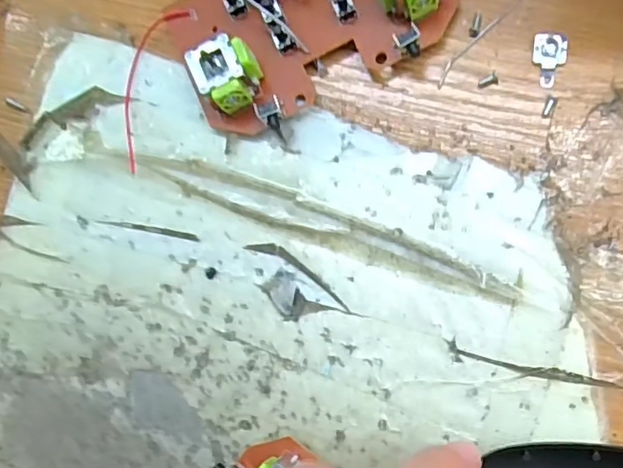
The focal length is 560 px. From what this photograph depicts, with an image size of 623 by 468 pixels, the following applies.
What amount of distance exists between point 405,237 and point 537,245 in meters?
0.042

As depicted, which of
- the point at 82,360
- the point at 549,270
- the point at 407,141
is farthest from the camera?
the point at 82,360

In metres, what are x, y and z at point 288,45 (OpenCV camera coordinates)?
(-0.005, -0.061, 0.196)

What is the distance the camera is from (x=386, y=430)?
0.173m

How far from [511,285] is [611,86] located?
2.78 inches

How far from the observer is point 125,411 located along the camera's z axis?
0.660 ft

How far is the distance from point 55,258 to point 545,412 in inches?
6.86

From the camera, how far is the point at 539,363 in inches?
6.32

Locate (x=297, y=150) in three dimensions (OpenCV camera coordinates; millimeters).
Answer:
(-3, -27, 195)

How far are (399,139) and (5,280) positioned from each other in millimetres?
147

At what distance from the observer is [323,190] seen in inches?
7.47

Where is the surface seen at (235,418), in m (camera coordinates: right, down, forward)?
(-0.024, 0.062, 0.188)

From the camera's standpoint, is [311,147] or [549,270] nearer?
[549,270]

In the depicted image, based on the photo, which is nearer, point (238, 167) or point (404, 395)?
point (404, 395)

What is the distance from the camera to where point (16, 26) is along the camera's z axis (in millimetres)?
234

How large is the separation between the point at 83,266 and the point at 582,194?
0.170 m

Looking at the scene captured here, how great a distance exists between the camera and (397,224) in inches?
7.15

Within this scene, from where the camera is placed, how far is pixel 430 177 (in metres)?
0.180

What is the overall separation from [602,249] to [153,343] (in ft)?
0.495

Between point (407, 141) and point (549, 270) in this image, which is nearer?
point (549, 270)

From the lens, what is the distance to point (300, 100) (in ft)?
0.641

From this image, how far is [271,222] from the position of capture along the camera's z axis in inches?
7.59

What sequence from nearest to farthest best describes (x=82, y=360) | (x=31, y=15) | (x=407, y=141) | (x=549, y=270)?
(x=549, y=270) → (x=407, y=141) → (x=82, y=360) → (x=31, y=15)
